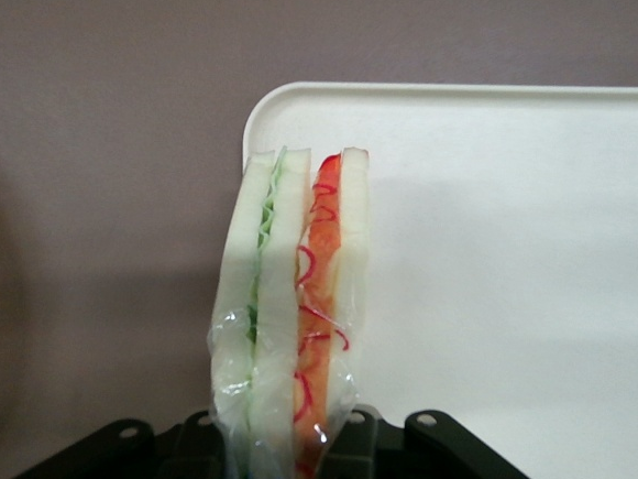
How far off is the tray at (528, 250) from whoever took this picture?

The camera's distance to the tray at (528, 250) comes out to 24.6 cm.

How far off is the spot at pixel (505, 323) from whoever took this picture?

The camera's distance to the spot at pixel (505, 323) comes out to 25.1 cm.

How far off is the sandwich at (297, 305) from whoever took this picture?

The camera's distance to the sandwich at (297, 305) comes out to 11.4 cm.

